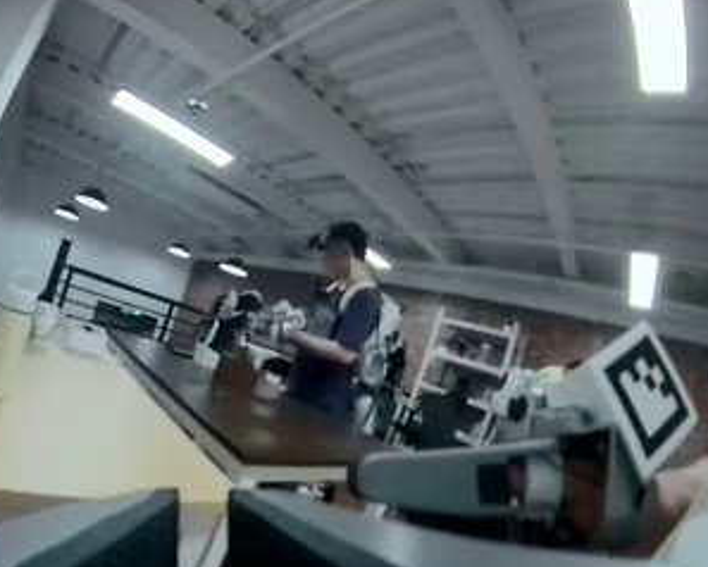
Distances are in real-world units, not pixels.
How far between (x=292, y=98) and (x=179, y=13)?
1008 mm

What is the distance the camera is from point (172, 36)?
6.036ft

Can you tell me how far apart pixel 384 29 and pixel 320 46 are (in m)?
0.461

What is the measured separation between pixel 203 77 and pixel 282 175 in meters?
1.772

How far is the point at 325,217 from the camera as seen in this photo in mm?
5384

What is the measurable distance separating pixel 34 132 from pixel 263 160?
10.071 feet

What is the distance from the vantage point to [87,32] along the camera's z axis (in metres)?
2.077

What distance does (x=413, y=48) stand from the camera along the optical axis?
2208mm

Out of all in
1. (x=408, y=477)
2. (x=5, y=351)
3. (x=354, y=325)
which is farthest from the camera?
(x=354, y=325)

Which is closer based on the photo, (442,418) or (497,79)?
(497,79)

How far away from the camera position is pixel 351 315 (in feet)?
5.042

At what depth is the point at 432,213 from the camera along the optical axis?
14.211 feet

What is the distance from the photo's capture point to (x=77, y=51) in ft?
7.510

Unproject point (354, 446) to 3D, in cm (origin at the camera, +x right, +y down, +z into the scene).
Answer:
(2.3, 48.4, 105.6)

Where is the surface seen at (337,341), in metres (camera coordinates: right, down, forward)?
(-0.062, 0.238, 1.510)

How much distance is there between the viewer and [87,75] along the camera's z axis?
2627 mm

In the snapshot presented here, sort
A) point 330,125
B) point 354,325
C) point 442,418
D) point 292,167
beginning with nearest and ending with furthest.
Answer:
1. point 354,325
2. point 442,418
3. point 330,125
4. point 292,167

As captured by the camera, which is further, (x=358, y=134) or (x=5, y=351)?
(x=358, y=134)

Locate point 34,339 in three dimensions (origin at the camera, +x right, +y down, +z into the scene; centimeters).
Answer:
(-81.8, 14.0, 67.9)

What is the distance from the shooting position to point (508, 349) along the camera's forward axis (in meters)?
4.028

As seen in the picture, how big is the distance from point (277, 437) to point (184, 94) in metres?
3.326

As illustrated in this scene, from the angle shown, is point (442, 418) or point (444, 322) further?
point (444, 322)

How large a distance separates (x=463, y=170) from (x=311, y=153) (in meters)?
1.481
